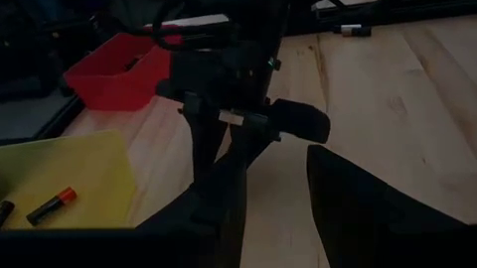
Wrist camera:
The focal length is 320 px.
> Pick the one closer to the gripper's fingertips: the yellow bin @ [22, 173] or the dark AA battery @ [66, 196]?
the dark AA battery
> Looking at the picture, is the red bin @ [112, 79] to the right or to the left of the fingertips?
left
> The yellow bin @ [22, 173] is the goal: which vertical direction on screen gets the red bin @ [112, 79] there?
down
